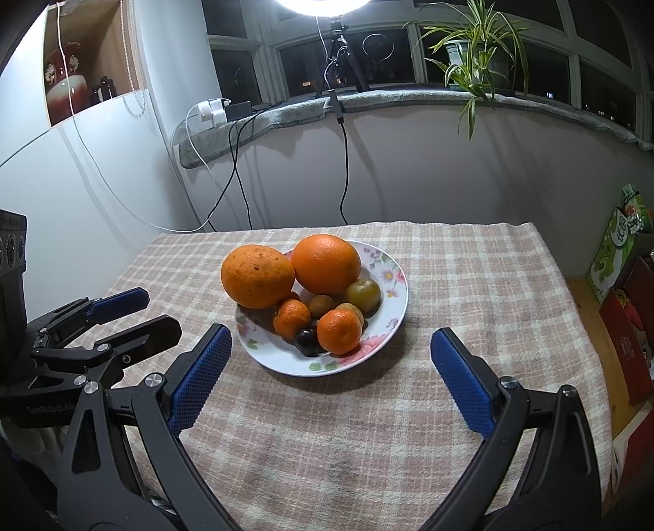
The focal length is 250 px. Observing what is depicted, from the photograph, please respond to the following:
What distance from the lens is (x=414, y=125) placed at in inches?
15.82

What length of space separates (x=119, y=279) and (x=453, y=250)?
65.0cm

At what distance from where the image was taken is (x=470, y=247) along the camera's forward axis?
0.305 metres

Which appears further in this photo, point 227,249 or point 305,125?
point 305,125

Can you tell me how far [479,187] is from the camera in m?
0.438

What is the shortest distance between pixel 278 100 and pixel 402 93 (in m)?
0.956

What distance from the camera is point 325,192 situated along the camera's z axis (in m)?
0.545

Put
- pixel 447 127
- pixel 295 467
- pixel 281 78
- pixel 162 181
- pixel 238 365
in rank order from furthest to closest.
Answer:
pixel 281 78, pixel 162 181, pixel 447 127, pixel 238 365, pixel 295 467

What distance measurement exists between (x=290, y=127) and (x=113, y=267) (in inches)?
20.05

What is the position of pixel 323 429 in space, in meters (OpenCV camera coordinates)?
(-0.004, 0.138, 0.168)

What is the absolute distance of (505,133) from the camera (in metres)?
0.348

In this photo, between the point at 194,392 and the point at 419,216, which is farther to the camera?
the point at 419,216

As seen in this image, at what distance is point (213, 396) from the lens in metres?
0.202

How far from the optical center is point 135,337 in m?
0.097

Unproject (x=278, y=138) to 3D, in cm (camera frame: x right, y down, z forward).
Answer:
(-10.9, -25.4, 48.5)

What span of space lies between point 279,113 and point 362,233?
0.300 metres

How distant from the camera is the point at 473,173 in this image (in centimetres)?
42.5

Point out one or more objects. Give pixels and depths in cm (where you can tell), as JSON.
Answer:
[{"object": "green carton", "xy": [613, 249]}, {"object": "flowered white plate", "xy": [390, 272], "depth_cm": 26.0}, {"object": "dark plum", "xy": [307, 341], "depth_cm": 21.0}, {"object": "checked tablecloth", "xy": [470, 278], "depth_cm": 26.4}]
